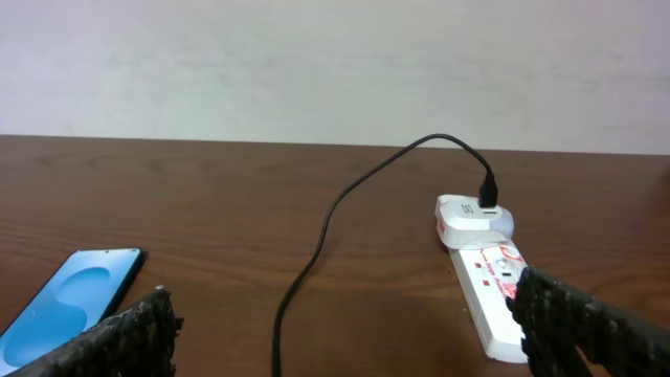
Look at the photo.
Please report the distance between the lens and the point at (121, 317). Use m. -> 0.076 m.
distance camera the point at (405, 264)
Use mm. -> 359 mm.
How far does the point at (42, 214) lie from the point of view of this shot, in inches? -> 17.2 in.
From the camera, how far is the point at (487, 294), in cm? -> 28.9 cm.
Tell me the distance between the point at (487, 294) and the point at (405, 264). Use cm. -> 8.9 cm.
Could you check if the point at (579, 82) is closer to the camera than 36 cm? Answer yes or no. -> No.
